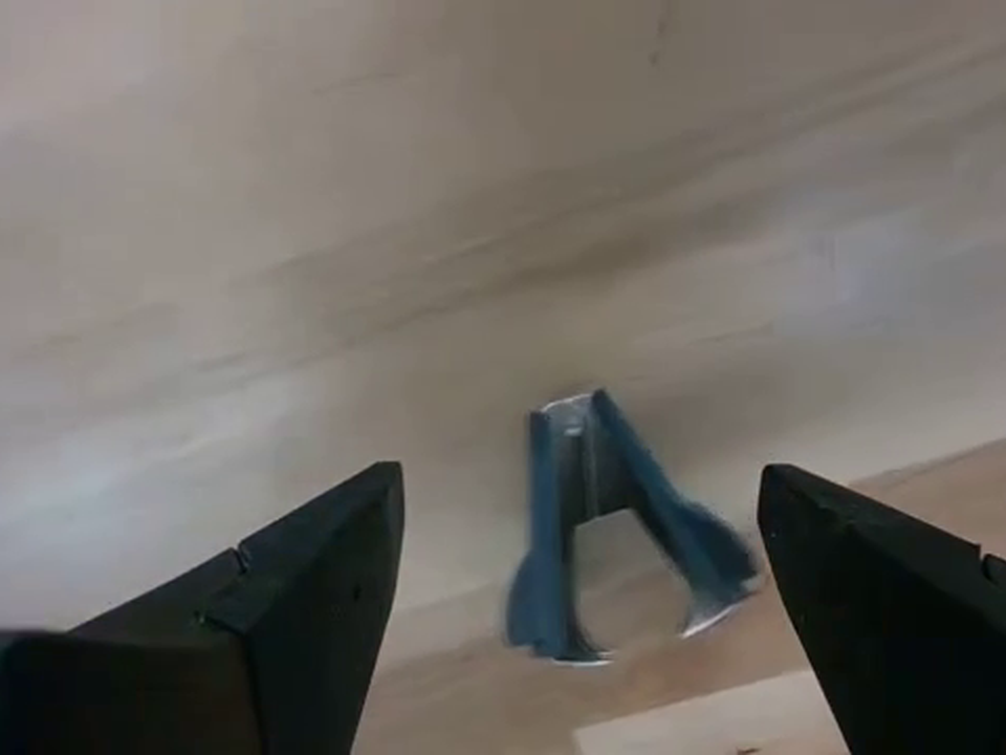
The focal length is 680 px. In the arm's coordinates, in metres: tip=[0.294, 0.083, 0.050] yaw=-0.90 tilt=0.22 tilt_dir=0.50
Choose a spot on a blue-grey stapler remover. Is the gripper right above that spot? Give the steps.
Blue-grey stapler remover: pixel (552, 535)
Going straight down, the gripper lands at: (557, 446)
Offset right in the picture ≈ -0.002 m
Offset up in the picture ≈ -0.017 m
Picture right, in the arm's axes = (cos(yaw), sin(yaw)) = (cos(-0.90), sin(-0.90)) = (0.622, -0.783)
Picture up, in the arm's axes = (-sin(yaw), cos(yaw)) = (0.783, 0.622)
Move = offset right × picture right + offset up × picture up = -0.002 × (0.622, -0.783) + (-0.017) × (0.783, 0.622) = (-0.015, -0.009) m
Goal = tip + move = (0.294, 0.083) + (-0.015, -0.009) = (0.279, 0.074) m
Distance to move = √((-0.015)² + (-0.009)²) = 0.017 m
Lined up (within 0.02 m)? 0.017 < 0.02, so yes
